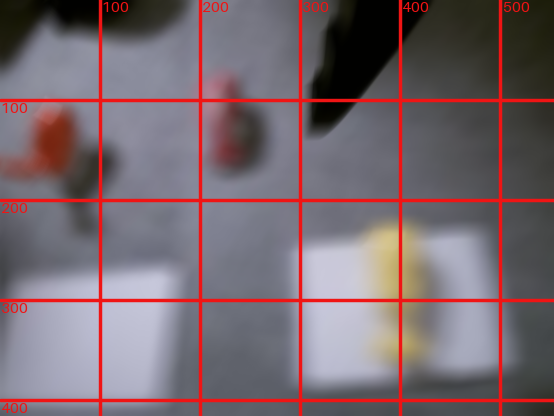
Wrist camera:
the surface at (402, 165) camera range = 0.212 meters
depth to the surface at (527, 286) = 0.174 meters
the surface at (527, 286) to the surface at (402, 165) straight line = 0.143 meters
